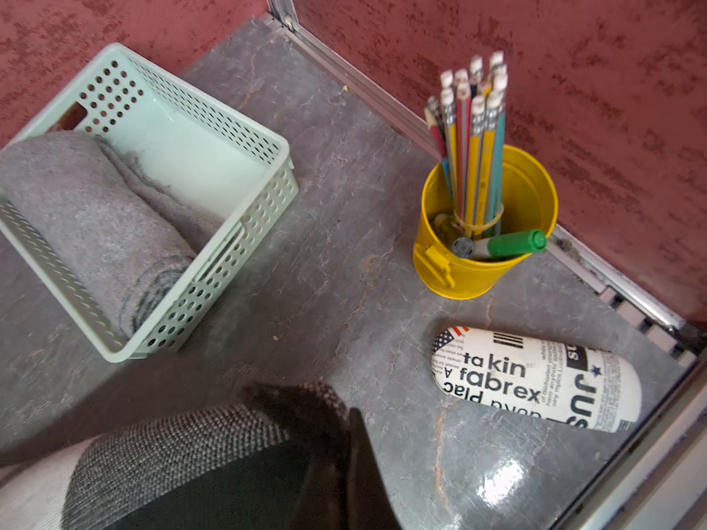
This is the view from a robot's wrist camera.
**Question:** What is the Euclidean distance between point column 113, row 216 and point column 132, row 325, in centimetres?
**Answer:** around 11.7 centimetres

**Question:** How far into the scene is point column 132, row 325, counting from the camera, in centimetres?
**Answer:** around 26.8 centimetres

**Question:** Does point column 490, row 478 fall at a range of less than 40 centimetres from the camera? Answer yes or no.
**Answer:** yes

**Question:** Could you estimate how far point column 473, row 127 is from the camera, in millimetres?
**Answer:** around 178 millimetres

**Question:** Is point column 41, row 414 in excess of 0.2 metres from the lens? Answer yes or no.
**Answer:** yes

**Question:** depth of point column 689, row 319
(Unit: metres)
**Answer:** around 0.322 metres

